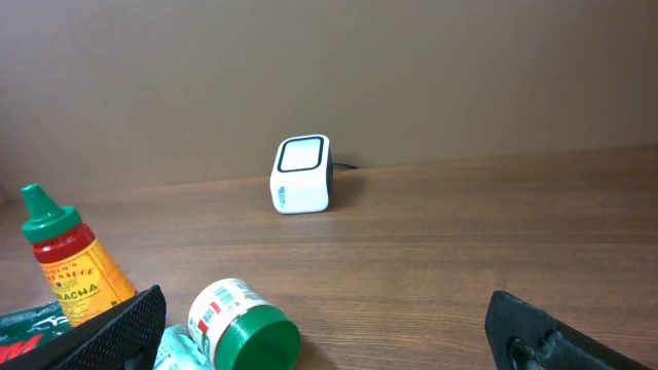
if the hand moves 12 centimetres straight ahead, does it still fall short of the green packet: yes
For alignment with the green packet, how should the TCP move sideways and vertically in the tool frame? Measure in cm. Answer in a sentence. For a straight-on approach to the green packet, shift the end effector 32 centimetres left and 22 centimetres down.
